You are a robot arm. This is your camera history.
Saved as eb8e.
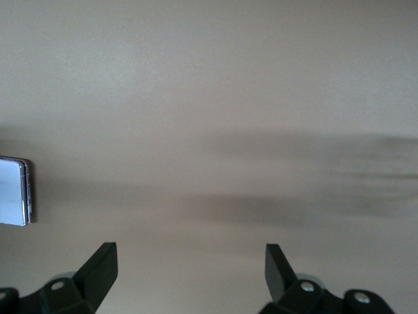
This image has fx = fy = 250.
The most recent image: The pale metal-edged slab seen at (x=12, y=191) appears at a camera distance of 308 mm.
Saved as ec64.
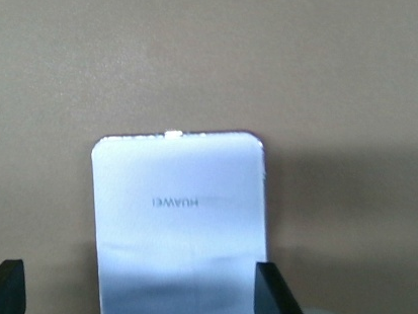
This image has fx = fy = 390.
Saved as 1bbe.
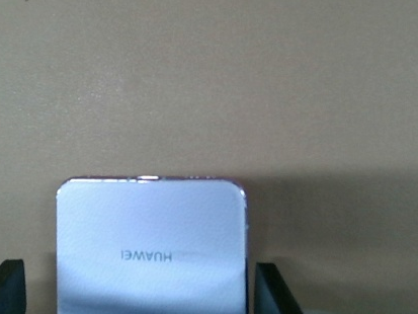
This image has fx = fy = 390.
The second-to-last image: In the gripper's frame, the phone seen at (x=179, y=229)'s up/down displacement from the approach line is 18 mm up.
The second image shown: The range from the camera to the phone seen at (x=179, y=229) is 164 mm.
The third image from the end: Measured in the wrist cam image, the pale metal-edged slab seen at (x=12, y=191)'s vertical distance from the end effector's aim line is 2 mm up.
